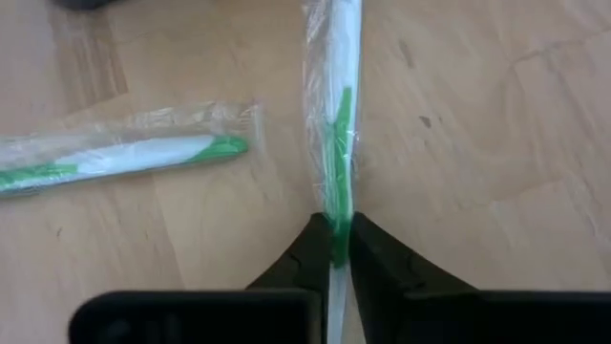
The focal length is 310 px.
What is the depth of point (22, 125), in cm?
11.5
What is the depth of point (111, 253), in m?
0.11
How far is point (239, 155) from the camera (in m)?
0.11
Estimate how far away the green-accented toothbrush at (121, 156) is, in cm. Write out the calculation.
True size ≈ 1.0 cm
Endpoints: (119, 144), (124, 172)
Size in pixels = sqrt((124 - 119)^2 + (172 - 144)^2) = 28 px
Depth = focal length * true size / size in pixels = 310 * 1.0 / 28 = 11.1 cm
